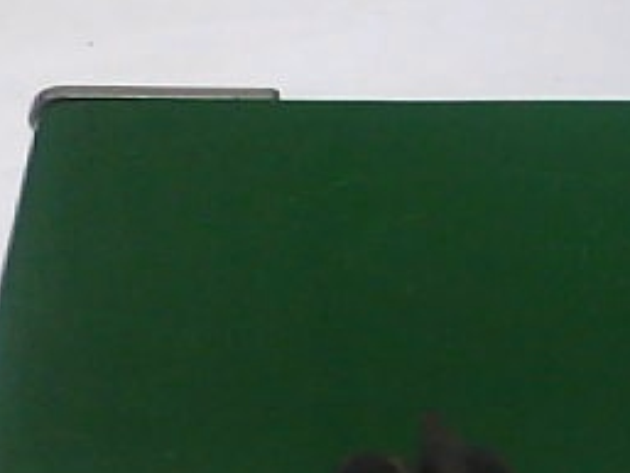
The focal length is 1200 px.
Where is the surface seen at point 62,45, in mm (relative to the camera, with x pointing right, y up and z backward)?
(-106, 81, -523)

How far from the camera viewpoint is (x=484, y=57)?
0.520 meters

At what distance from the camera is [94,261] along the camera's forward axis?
1.172ft

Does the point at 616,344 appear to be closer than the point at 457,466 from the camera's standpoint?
No

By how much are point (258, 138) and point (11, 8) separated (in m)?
0.198

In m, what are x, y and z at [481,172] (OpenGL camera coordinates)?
(0.053, 0.020, -0.380)

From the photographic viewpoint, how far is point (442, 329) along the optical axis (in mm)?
339

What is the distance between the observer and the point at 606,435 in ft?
1.037

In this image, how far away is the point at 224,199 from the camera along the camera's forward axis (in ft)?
1.223

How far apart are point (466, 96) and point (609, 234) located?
15.5 cm

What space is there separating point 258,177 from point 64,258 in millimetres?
64

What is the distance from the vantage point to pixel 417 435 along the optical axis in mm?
317

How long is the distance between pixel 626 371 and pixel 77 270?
159 millimetres

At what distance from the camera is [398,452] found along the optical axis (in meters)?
0.312

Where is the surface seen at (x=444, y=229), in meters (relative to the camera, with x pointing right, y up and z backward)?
(0.039, 0.002, -0.364)

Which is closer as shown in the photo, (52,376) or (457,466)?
(457,466)

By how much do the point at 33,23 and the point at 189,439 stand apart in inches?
10.78

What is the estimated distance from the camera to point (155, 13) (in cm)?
53.7

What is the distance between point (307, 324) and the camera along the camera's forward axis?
1.120 feet

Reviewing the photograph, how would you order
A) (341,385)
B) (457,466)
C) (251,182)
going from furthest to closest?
(251,182)
(341,385)
(457,466)

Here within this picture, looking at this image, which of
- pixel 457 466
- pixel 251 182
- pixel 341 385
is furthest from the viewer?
pixel 251 182

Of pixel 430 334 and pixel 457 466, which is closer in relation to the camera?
pixel 457 466

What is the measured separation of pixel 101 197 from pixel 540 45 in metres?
0.234
